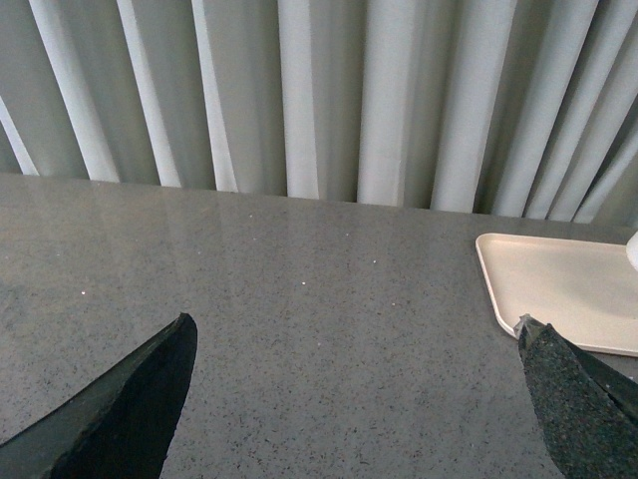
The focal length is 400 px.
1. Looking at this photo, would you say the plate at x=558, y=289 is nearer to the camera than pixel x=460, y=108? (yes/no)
Yes.
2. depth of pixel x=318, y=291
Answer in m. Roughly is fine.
Its depth is about 0.49 m.
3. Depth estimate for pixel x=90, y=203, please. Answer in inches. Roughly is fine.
That's 28 in.
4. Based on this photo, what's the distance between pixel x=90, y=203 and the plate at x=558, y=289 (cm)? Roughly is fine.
I'd say 76 cm.
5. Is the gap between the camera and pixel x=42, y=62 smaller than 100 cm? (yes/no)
Yes.
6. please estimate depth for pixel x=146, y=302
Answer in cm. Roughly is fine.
Looks like 47 cm.
